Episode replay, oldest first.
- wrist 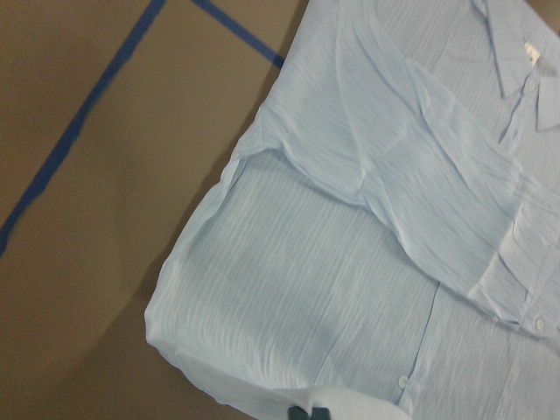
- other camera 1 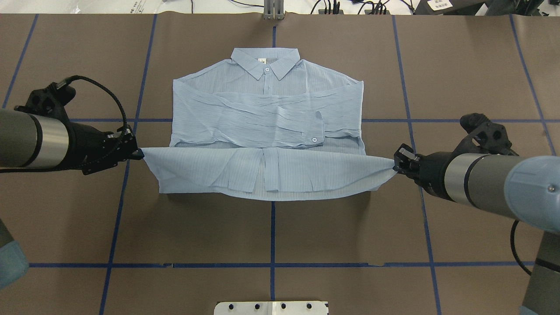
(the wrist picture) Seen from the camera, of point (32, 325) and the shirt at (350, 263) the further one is the shirt at (350, 263).
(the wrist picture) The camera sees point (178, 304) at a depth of thirteen inches.
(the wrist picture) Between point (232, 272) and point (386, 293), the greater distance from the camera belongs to point (386, 293).
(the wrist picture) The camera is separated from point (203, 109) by thirteen inches.
